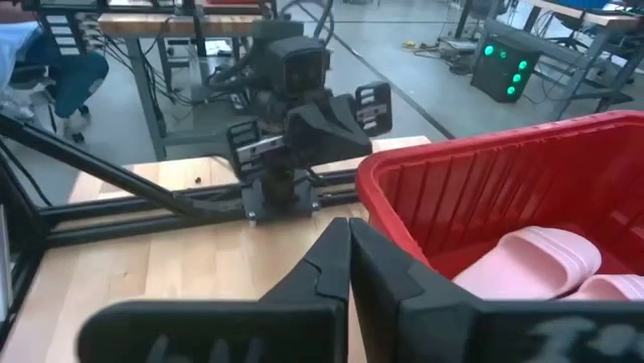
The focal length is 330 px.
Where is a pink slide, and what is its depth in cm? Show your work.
Pixel: (533, 261)
Opposite edges: (475, 262), (601, 262)
Size in the image = 601 − 475 = 126 px
Actual size ≈ 17.2 cm
Depth = focal length × actual size ÷ size in the image = 330 × 17.2 ÷ 126 = 45.0 cm
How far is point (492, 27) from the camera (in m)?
3.389
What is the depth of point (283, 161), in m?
0.497
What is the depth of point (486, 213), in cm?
48.1
